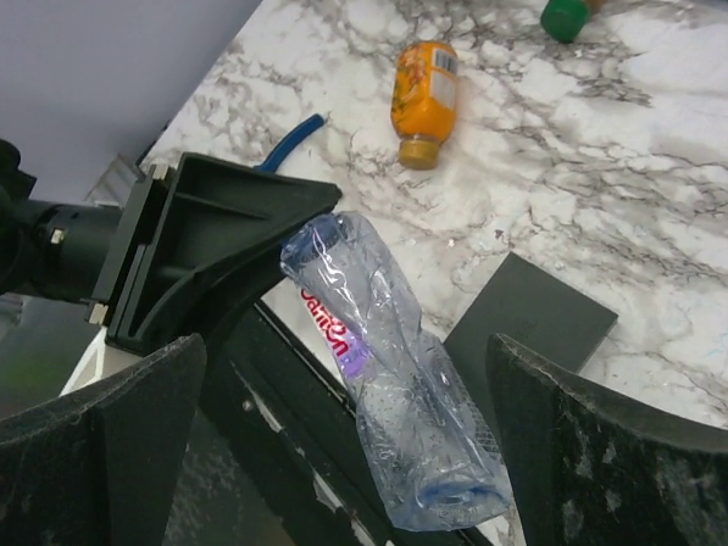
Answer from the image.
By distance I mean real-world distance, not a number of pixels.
Prompt: Now find how far pixel x=126, y=138 is from pixel x=711, y=76.
Response: about 74.3 cm

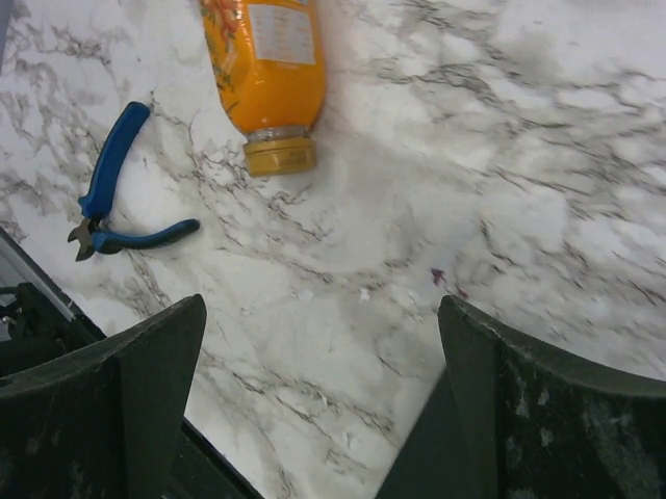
Prompt: Now find how far pixel x=149, y=350 is from pixel x=414, y=133.
Response: about 17.6 cm

